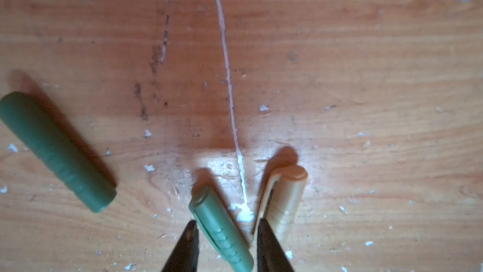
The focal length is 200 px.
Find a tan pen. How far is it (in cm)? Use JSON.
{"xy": [286, 182], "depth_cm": 9.2}
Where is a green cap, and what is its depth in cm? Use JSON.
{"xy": [20, 111], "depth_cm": 7.7}
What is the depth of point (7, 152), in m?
0.093
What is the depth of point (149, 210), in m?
0.107
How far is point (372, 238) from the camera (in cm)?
11.8
